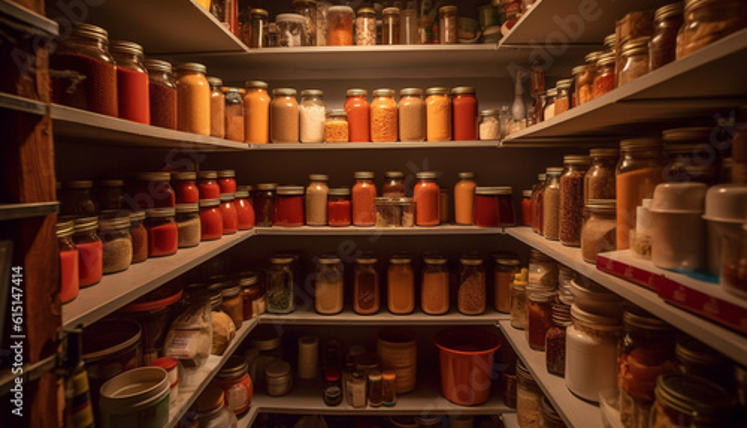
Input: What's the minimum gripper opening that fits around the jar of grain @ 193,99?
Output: 7.5 cm
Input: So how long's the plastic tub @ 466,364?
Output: 21.8 cm
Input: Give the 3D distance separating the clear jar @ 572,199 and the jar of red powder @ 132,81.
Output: 88.3 cm
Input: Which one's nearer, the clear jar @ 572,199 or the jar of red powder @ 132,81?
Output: the jar of red powder
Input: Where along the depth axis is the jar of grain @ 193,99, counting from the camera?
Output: 113.1 cm
